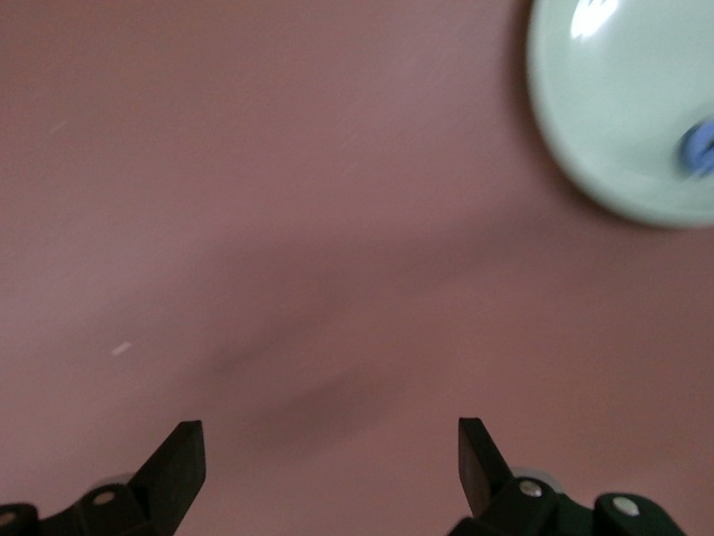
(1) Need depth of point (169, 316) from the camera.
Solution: About 11.3 inches
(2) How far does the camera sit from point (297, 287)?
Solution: About 11.1 inches
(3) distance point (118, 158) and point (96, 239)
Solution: About 2.2 inches
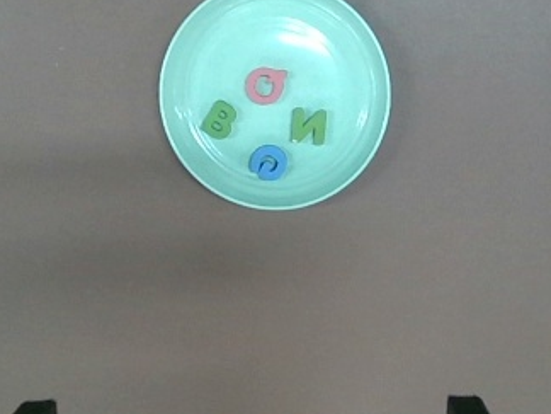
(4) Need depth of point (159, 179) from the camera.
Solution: About 23.9 inches
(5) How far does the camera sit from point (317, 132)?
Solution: About 22.8 inches
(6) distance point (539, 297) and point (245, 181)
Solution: About 11.6 inches
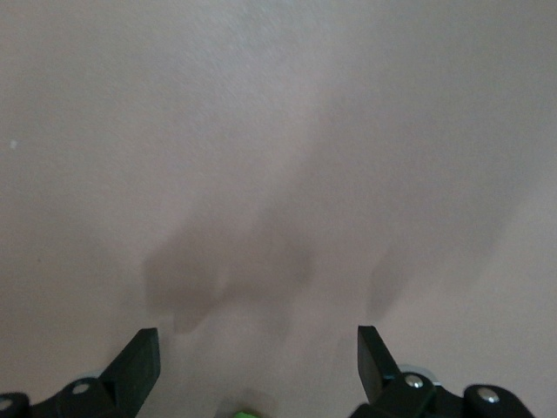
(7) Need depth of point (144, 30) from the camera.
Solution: About 5.9 inches
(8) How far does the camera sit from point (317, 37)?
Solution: About 6.0 inches
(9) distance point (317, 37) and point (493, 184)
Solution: About 4.4 inches
